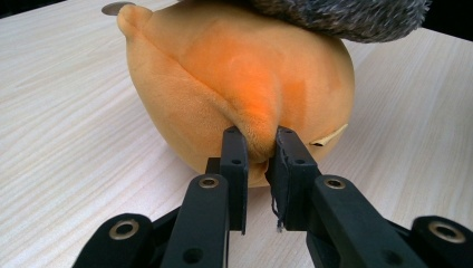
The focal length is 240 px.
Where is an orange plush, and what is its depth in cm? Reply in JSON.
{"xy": [230, 68], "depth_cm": 11.6}
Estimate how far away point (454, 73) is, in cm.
27.7
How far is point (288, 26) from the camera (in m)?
0.121
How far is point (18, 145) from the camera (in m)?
0.190
